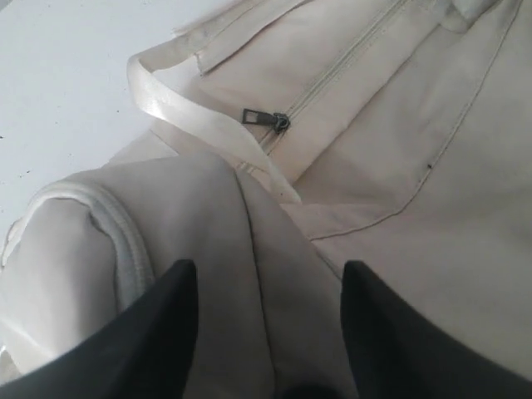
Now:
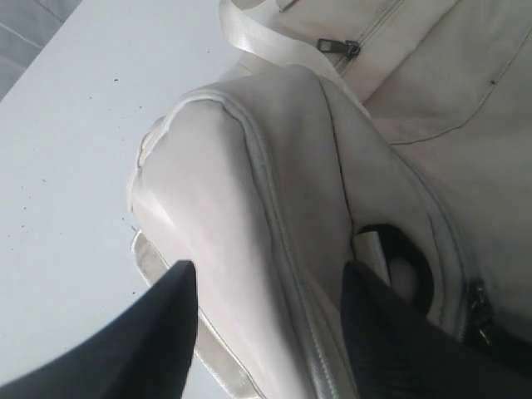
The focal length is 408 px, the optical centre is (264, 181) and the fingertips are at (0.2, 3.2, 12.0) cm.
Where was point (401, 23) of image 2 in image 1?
[333, 99]
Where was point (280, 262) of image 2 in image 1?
out of view
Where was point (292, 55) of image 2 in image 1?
[210, 127]
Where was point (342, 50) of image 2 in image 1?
[270, 122]
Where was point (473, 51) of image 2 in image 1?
[408, 131]
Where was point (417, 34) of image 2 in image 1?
[349, 112]
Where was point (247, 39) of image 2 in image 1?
[158, 105]
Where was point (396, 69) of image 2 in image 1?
[329, 147]
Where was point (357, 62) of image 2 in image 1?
[287, 137]
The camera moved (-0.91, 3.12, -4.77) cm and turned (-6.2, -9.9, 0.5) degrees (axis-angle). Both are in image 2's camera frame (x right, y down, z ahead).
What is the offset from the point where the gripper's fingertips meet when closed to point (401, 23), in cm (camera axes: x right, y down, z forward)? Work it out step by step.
Same point in image 1: (333, 99)
Lens distortion: small, but the shift is too small to rely on once the turn is undone
Estimated depth: about 30.8 cm
Right of the camera: about 10.2 cm
Down from the camera: about -11.8 cm
From the fingertips = (right, down, depth) - fingertips = (10.2, -11.8, 30.8) - (0.2, 3.2, 12.0) = (10.0, -15.0, 18.8) cm
Would the fingertips close on that exact spot? no
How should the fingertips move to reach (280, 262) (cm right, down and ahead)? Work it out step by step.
Same point in image 1: out of view, so can't triangulate
Estimated depth: about 15.5 cm
Right of the camera = (x - centre x) * depth / focal length = (280 - 264) * 15.5 / 408 = 0.6 cm
Down from the camera = (y - centre y) * depth / focal length = (262 - 181) * 15.5 / 408 = 3.1 cm
From the fingertips = (right, down, depth) - fingertips = (0.6, 3.1, 15.5) - (0.2, 3.2, 12.0) = (0.4, -0.1, 3.5) cm
Would the fingertips close on that exact spot? no
